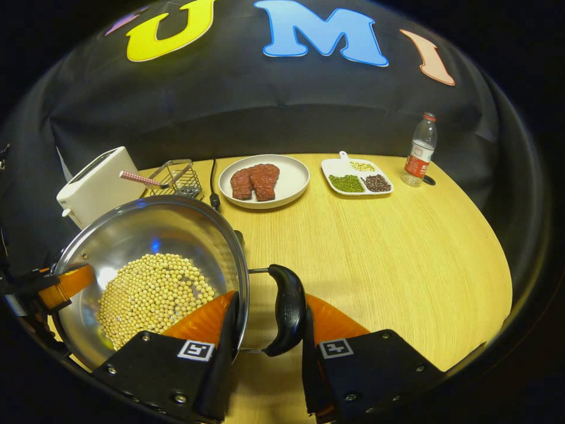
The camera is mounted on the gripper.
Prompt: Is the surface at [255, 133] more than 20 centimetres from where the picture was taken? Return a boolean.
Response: true

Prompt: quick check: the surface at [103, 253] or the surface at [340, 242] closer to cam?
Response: surface at [103, 253]

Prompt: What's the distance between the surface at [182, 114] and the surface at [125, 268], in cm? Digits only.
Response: 49.0

